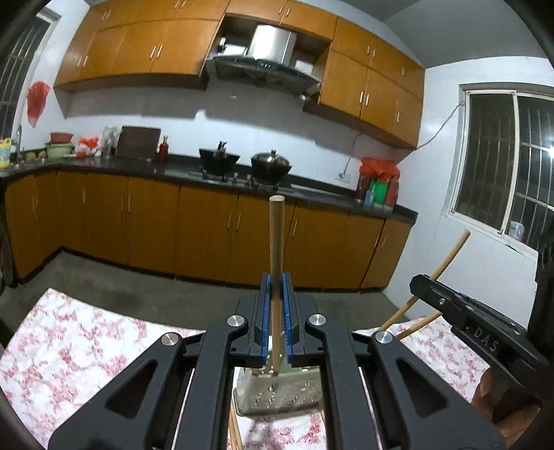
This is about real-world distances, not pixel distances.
Query: The spot at (130, 152) from the spot at (180, 199), distance? Tell me briefly.
Result: approx 0.87 m
Query: Is the perforated metal holder near (277, 397) in excess of 0.1 m from the lens? Answer yes or no.
Result: yes
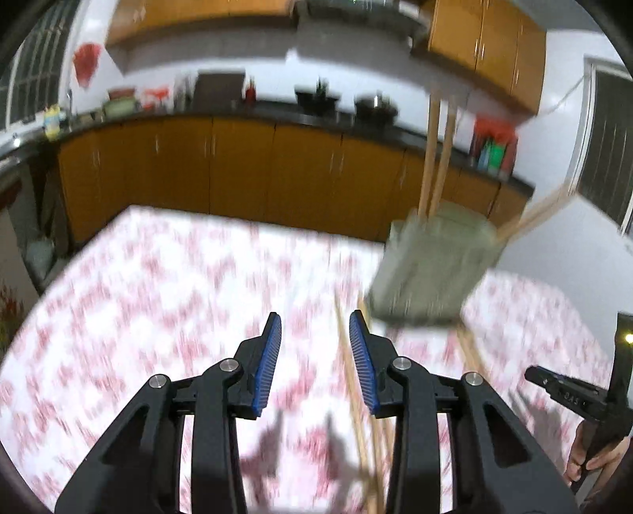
Query: The holder near (431, 269) from the cloth near (158, 285), distance? Tell me briefly.
Result: approx 0.33 m
Query: Is the holder near (431, 269) in excess of 0.2 m from the lens? Answer yes or no.
Result: yes
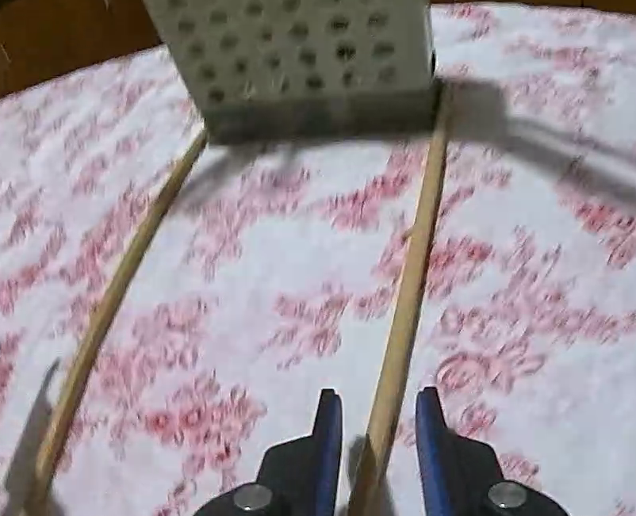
Query: The white perforated utensil holder near (295, 7) from the spot at (360, 5), distance? Tell me briefly.
Result: approx 0.03 m
Query: Is the white perforated utensil holder near (295, 7) in excess of 0.4 m from the lens? Answer yes or no.
Result: no
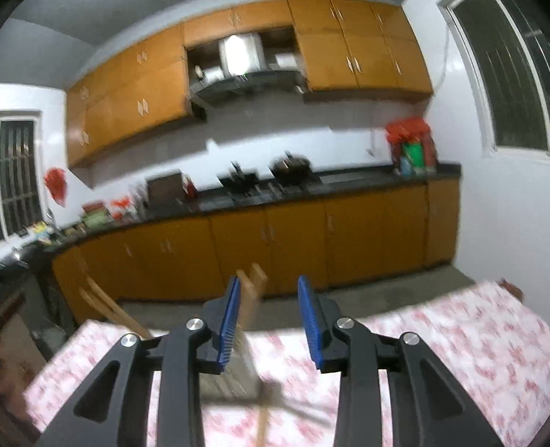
Query: The holder near (234, 375) from the spot at (117, 83), distance? Tell me briefly.
Result: approx 2.35 m
Query: Is the holder near (234, 375) in excess of 0.6 m from the lens? Answer yes or no.
Result: no
